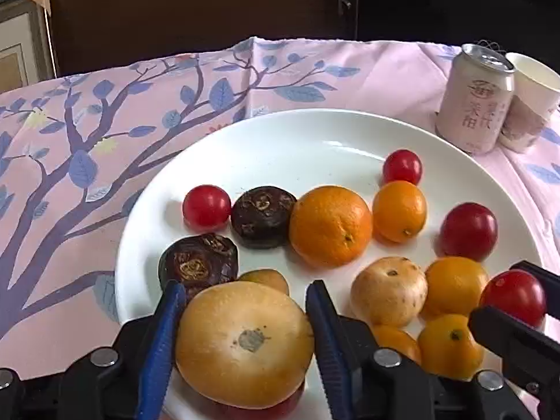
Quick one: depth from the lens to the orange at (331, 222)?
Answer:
17.7 cm
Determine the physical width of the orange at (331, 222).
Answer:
4.5 cm
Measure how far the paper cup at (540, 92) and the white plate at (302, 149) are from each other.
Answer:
23.0 cm
